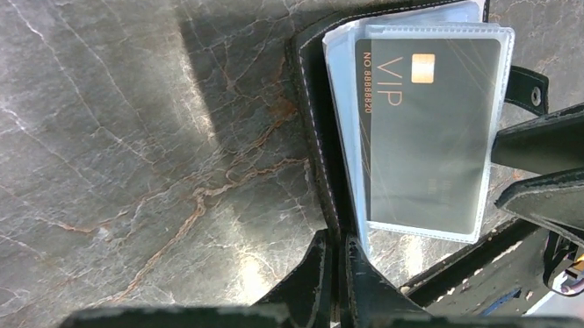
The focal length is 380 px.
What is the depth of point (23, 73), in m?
0.101
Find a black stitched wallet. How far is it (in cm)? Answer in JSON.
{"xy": [525, 89], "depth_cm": 19.6}
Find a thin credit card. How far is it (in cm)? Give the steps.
Pixel: (424, 78)
Edges: (428, 39), (428, 229)
Size in pixels = 229 - 39 = 190 px
Actual size ≈ 7.7 cm
Depth = focal length * actual size / size in pixels = 380 * 7.7 / 190 = 15.4 cm
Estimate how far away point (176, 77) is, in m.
0.124
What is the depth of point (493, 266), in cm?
32.2
